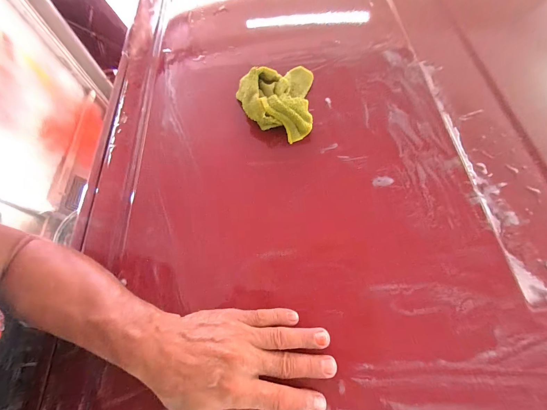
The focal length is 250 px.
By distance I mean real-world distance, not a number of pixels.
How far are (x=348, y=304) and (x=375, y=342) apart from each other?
0.043 meters

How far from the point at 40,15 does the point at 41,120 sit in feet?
2.532

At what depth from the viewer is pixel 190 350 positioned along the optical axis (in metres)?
0.229

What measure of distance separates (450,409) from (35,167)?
227.6 cm

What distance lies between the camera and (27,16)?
156.4cm

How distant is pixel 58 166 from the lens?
5.688 feet

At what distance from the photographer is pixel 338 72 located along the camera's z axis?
40.7 centimetres

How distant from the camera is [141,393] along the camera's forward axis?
0.260 metres

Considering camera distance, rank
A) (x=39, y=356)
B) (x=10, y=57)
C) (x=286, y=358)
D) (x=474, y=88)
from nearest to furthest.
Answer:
(x=286, y=358)
(x=39, y=356)
(x=474, y=88)
(x=10, y=57)

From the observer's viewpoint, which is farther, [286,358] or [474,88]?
[474,88]

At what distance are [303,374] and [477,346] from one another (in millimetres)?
178

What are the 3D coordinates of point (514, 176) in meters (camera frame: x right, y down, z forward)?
(0.311, -0.037, 0.320)

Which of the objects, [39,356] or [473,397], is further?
[39,356]

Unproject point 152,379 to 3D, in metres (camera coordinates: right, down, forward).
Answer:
(-0.107, 0.155, 0.220)

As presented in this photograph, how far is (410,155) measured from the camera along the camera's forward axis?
0.338 metres

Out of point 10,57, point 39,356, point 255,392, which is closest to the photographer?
point 255,392

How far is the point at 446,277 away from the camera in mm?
275

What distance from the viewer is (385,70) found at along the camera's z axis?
0.398m

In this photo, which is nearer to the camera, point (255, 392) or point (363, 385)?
point (255, 392)

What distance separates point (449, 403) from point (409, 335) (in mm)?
62

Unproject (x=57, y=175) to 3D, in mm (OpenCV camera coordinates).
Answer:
(-1492, -202, 1711)

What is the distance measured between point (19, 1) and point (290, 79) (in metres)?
2.268

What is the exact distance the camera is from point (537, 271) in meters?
0.275
